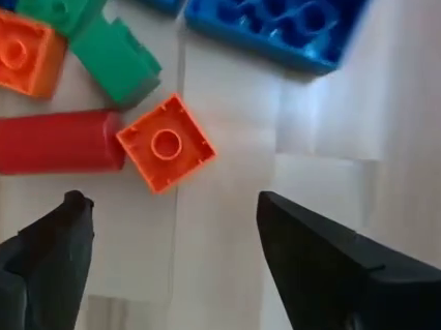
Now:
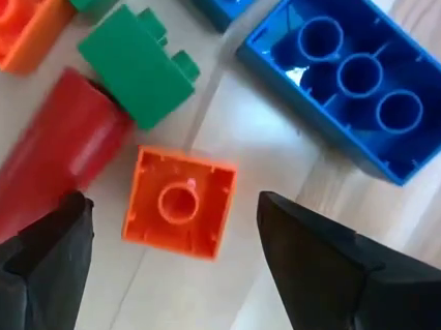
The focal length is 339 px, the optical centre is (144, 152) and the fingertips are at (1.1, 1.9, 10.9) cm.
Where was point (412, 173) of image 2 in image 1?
[342, 56]
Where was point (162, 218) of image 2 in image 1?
[166, 161]
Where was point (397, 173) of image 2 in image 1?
[332, 61]
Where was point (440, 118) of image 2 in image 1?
[348, 9]
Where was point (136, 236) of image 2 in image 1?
[162, 185]
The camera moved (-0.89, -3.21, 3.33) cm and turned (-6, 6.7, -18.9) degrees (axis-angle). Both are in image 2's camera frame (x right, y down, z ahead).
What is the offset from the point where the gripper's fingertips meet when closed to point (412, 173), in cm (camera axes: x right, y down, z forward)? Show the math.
Match in image 1: (342, 56)
Lens distortion: small
With the camera's turn undone = (342, 56) rotated by (6, -6.7, 18.9) degrees = (321, 86)
Disparity in x = 321 - 412 = -91 px
Pixels from centre = 321 - 144 = 177 px
Depth = (focal length * move right - pixels from centre * move ahead) / disparity = (339 * (-0.89) - 177 * 3.33) / (-91) = (-301.71 - 589.41) / (-91) = -891.12 / (-91) = 9.8 cm
Right of the camera = (x - centre x) * depth / focal length = (412 - 144) * 9.8 / 339 = 7.7 cm
Down from the camera = (y - centre y) * depth / focal length = (173 - 152) * 9.8 / 339 = 0.6 cm
From the fingertips = (right, down, depth) - fingertips = (7.7, 0.6, 9.8) - (1.1, 1.9, 10.9) = (6.6, -1.3, -1.1) cm
Between the fingers? no
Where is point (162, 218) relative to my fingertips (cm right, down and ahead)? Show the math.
Match in image 1: (166, 161)
Lens distortion: small
With the camera's turn undone = (166, 161) rotated by (6, -6.7, 18.9) degrees = (129, 126)
Disparity in y = 126 - 218 = -92 px
Pixels from centre = 126 - 152 = -26 px
Depth = (focal length * move down - pixels from centre * move ahead) / disparity = (339 * (-3.21) - (-26) * 3.33) / (-92) = (-1088.19 - (-86.58)) / (-92) = -1001.61 / (-92) = 10.9 cm
Right of the camera = (x - centre x) * depth / focal length = (162 - 144) * 10.9 / 339 = 0.6 cm
Down from the camera = (y - centre y) * depth / focal length = (218 - 152) * 10.9 / 339 = 2.1 cm
From the fingertips = (right, down, depth) - fingertips = (0.6, 2.1, 10.9) - (1.1, 1.9, 10.9) = (-0.5, 0.2, 0.0) cm
Between the fingers? yes
